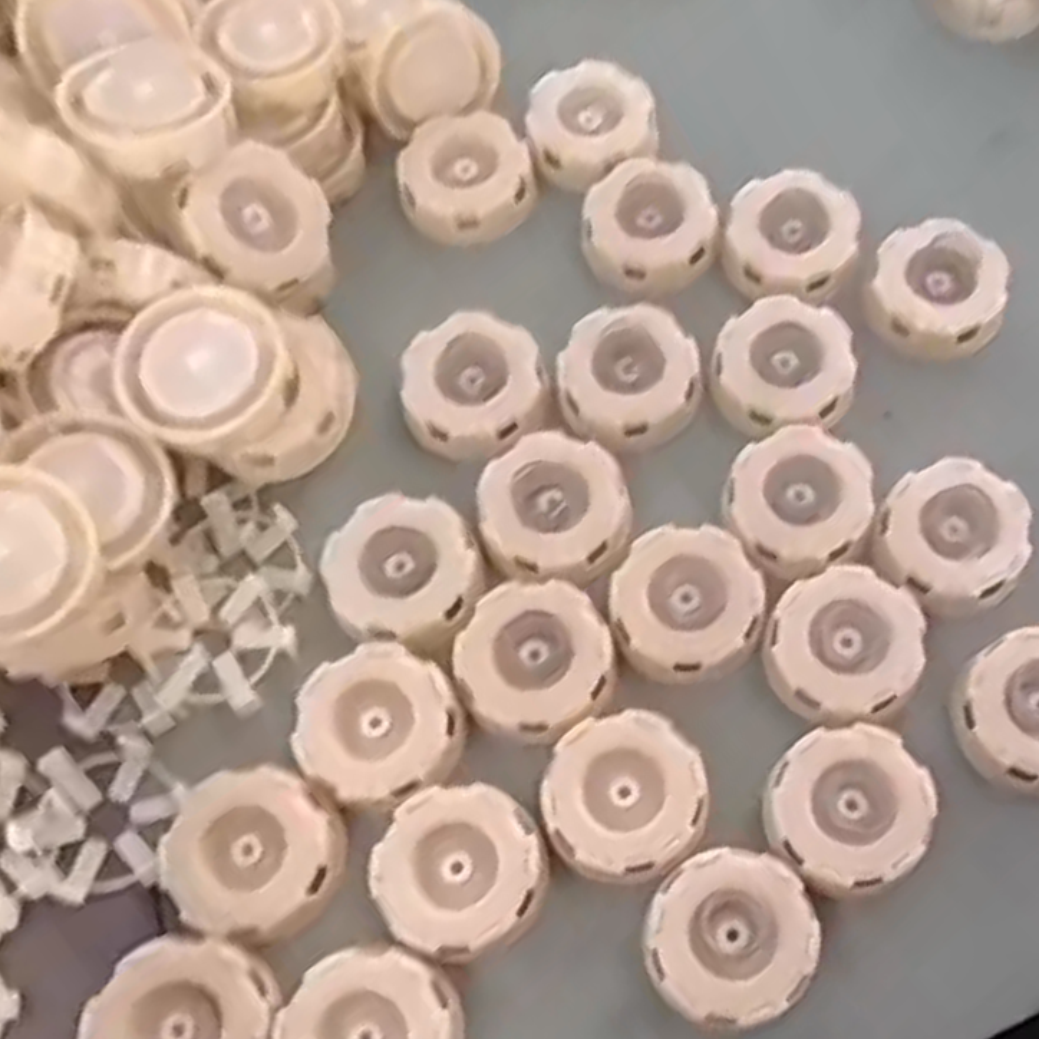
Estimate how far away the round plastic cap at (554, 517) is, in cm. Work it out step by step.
Endpoints: (475, 507), (632, 507)
Actual span ≈ 6.5 cm
Apparent span = 632 − 475 = 157 px
Focal length ≈ 1120 px
Distance = focal length × actual span / apparent span = 1120 × 6.5 / 157 = 46.4 cm
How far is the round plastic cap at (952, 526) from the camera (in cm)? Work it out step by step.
Endpoints: (871, 545), (1032, 545)
Actual span ≈ 6.7 cm
Apparent span = 1032 − 871 = 161 px
Distance = focal length × actual span / apparent span = 1120 × 6.7 / 161 = 46.6 cm
